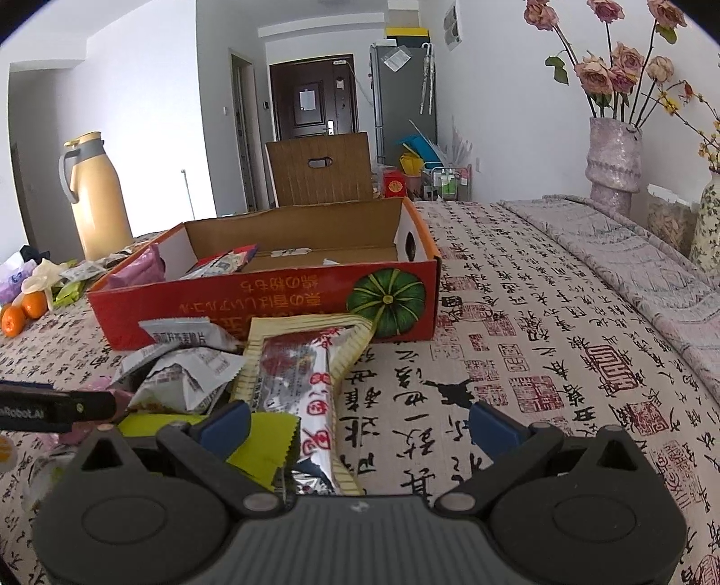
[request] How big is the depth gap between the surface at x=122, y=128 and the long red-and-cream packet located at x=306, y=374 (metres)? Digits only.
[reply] 1.844
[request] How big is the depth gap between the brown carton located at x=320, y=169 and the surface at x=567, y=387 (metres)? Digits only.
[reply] 0.942
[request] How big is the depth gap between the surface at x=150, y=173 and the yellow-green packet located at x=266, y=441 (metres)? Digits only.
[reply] 2.162
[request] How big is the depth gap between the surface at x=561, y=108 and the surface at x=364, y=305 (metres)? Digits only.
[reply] 0.523
